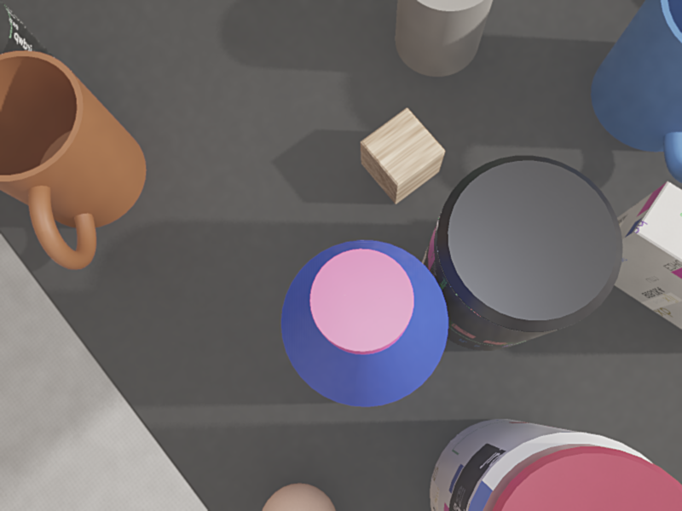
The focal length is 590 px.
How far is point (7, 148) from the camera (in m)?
0.337
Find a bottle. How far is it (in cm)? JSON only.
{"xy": [364, 323], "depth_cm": 17.0}
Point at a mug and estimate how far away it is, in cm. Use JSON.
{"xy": [79, 169], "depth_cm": 30.1}
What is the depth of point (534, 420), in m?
0.324
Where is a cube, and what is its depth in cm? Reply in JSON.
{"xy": [401, 155], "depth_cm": 32.7}
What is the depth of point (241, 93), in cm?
37.8
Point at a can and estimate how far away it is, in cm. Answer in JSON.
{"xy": [523, 251], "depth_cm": 23.4}
